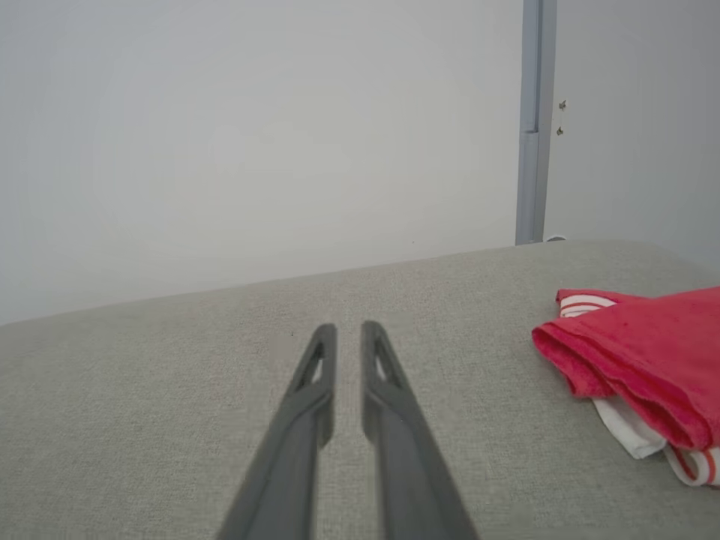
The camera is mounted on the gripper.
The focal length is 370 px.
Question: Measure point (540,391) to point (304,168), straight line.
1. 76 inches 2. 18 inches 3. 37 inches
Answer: 2.

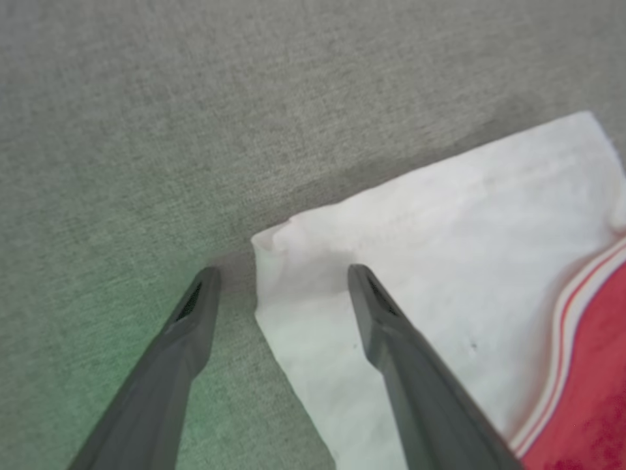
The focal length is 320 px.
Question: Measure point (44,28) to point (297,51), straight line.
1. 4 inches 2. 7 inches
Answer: 1.

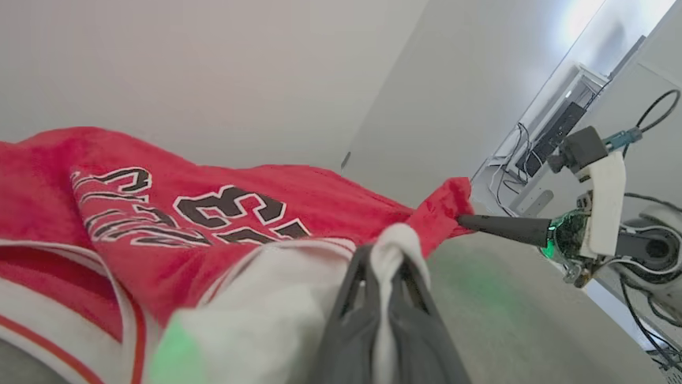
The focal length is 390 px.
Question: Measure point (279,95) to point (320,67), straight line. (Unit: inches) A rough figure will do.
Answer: 3 inches

